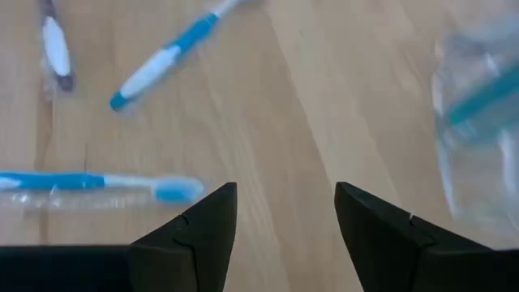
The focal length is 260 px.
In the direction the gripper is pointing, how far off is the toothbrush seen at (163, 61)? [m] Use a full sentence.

The gripper's remaining advance to be level with the toothbrush seen at (163, 61) is 0.123 m.

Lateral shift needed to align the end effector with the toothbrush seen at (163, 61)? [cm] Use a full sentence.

To be in line with the toothbrush seen at (163, 61), the fingertips should slide 8.8 cm to the left.

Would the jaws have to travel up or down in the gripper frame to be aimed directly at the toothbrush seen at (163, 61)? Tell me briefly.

The gripper should go up.

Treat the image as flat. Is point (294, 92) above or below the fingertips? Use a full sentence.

Point (294, 92) appears above the fingertips in the image.

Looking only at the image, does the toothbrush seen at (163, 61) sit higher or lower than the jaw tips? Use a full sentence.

The toothbrush seen at (163, 61) is higher in the image.

